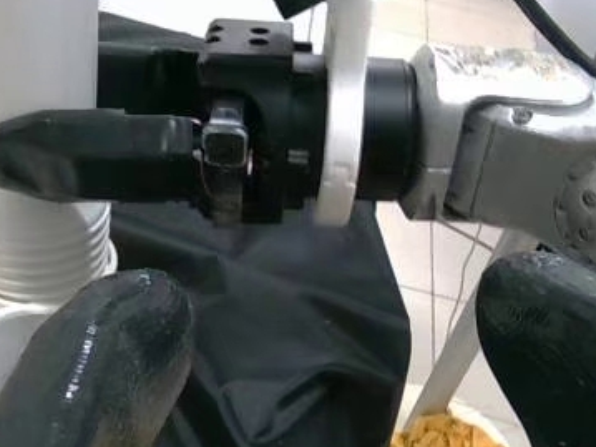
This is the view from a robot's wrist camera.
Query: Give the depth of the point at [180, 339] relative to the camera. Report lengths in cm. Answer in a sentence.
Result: It's about 9.3 cm away.
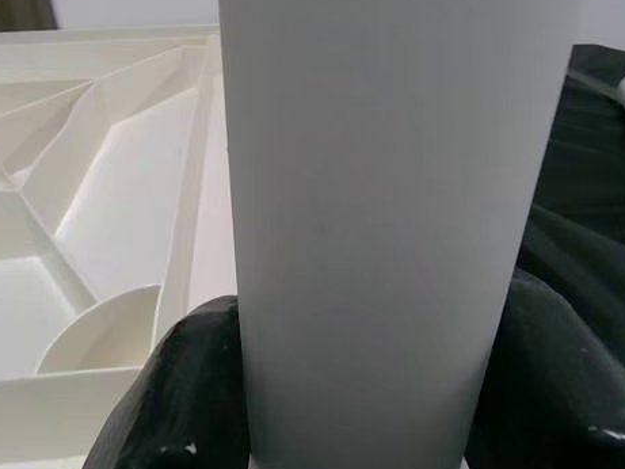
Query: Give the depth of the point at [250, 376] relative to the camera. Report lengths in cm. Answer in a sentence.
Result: It's about 7.2 cm away.
